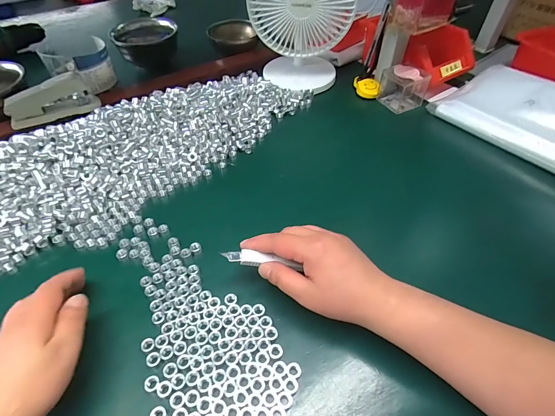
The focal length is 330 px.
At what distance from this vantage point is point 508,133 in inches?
18.83

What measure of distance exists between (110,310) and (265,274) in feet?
0.556

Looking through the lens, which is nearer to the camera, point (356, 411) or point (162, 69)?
point (356, 411)

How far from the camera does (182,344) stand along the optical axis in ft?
0.979

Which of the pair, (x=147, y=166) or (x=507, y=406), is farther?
(x=147, y=166)

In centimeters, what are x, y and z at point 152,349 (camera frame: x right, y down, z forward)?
(-11.4, 12.8, 29.7)

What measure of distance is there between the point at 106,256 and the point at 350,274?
27.4cm

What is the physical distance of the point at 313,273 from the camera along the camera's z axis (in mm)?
281

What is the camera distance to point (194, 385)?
275mm

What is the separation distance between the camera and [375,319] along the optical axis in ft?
0.875

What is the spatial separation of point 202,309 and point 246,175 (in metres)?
0.234

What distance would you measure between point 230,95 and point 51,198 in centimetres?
30.1

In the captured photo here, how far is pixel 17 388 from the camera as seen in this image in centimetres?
21.8

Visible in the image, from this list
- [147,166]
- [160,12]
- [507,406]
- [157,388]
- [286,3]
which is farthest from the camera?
[160,12]

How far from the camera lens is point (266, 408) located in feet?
0.863

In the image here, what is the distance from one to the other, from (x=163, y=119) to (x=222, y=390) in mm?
379

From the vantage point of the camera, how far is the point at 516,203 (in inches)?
18.51

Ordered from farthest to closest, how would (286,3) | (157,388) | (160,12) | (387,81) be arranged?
(160,12) → (387,81) → (286,3) → (157,388)

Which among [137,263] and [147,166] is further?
[147,166]

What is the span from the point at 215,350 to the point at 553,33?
0.918 metres

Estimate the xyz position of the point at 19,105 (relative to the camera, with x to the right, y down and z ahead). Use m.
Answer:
(-0.382, -0.152, 0.484)

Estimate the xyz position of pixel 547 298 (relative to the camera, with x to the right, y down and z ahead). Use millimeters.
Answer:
(382, 128, 462)

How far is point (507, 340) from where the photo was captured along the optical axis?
0.250 m
